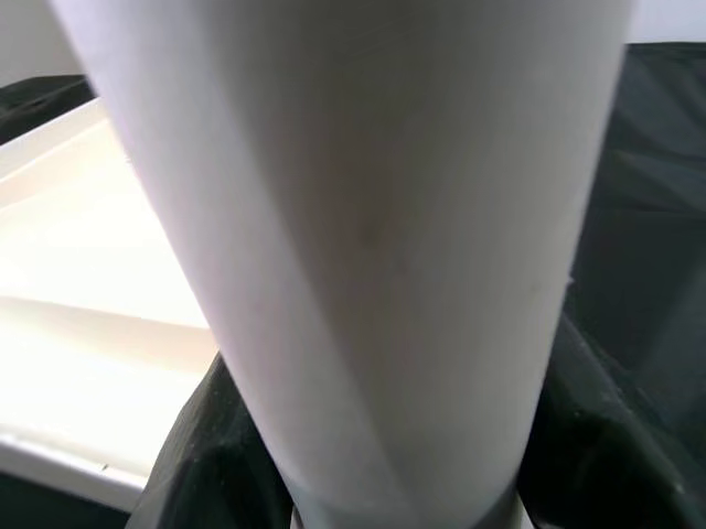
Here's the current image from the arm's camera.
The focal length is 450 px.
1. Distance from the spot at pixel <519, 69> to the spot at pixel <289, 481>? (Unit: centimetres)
5.8 cm
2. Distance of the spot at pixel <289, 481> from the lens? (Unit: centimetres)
6.2 cm
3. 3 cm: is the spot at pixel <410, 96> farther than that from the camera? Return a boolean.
true
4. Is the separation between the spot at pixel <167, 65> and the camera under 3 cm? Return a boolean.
false
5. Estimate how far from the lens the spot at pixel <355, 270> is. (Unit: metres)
0.050 m
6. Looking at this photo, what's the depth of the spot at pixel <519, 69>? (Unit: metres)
0.041 m
